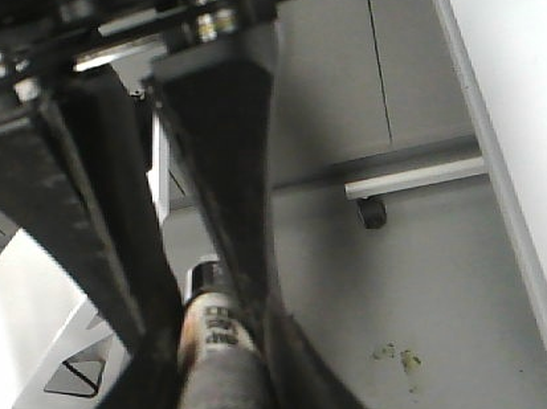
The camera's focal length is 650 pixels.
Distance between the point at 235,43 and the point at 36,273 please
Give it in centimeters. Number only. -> 45.0
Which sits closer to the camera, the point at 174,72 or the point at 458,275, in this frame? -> point at 174,72
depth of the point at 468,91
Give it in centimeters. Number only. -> 56.1
